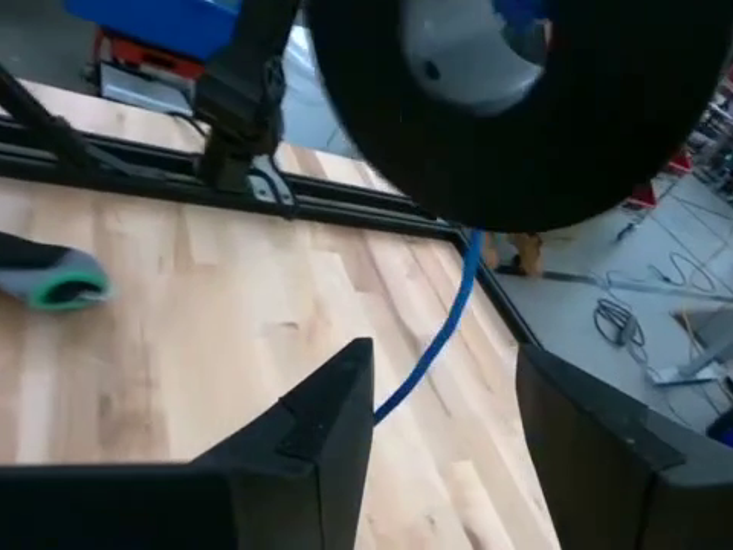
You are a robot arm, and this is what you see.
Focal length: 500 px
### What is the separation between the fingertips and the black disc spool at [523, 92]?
Around 5.8 centimeters.

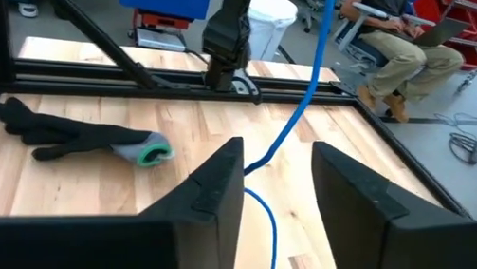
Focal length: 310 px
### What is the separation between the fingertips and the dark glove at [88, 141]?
Around 38.0 centimeters.

